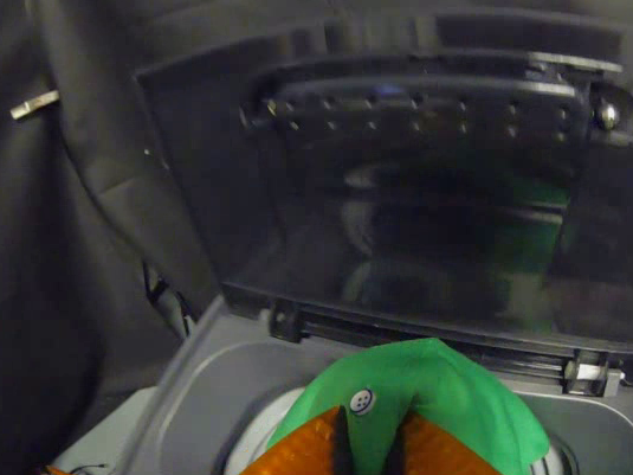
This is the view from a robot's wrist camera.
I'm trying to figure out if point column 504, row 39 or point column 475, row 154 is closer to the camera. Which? point column 504, row 39
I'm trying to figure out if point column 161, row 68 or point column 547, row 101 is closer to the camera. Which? point column 547, row 101
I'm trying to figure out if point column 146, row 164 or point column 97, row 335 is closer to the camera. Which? point column 146, row 164
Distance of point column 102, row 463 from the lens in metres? 0.348
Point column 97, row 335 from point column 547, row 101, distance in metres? 1.130
